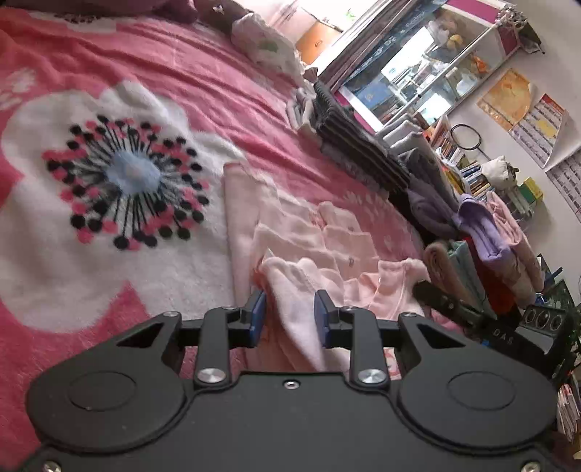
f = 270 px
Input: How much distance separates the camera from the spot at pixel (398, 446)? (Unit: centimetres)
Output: approximately 3.8 cm
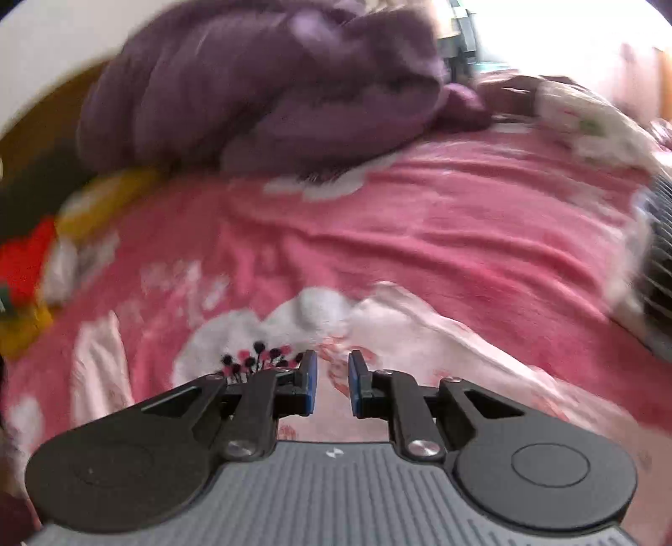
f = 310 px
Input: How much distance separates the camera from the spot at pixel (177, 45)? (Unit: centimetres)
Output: approximately 42.6 cm
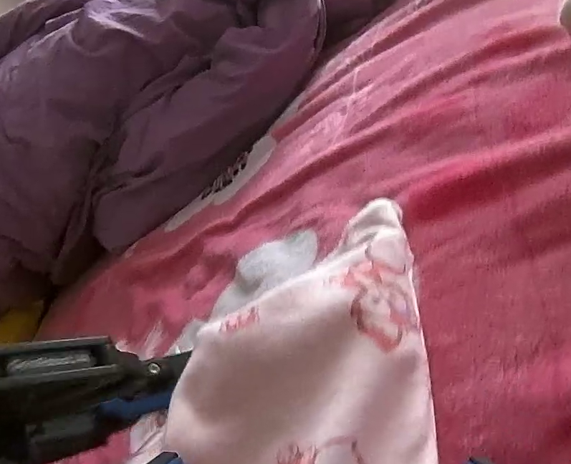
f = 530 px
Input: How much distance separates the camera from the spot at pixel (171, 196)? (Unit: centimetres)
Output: approximately 63.2 cm
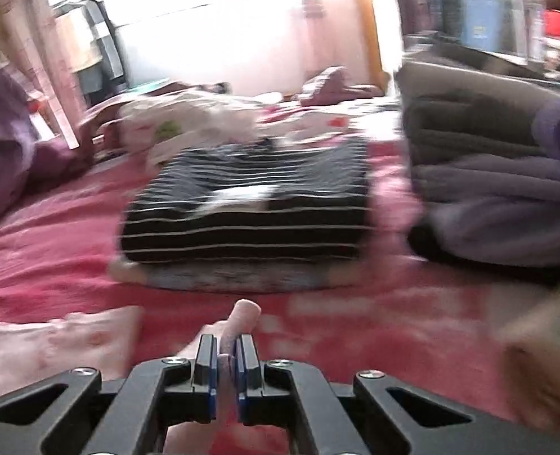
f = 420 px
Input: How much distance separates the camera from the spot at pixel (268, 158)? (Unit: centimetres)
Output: approximately 41.1 cm
